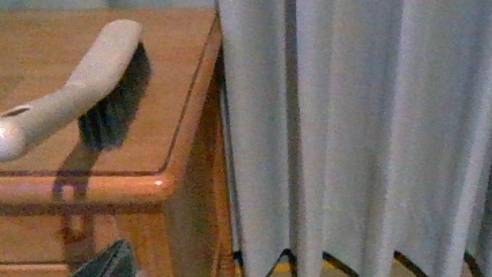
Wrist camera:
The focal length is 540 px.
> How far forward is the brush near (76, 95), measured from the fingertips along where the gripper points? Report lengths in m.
Around 0.261 meters
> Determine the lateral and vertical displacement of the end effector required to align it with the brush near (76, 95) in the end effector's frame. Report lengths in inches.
6.6 inches to the left, 3.5 inches down
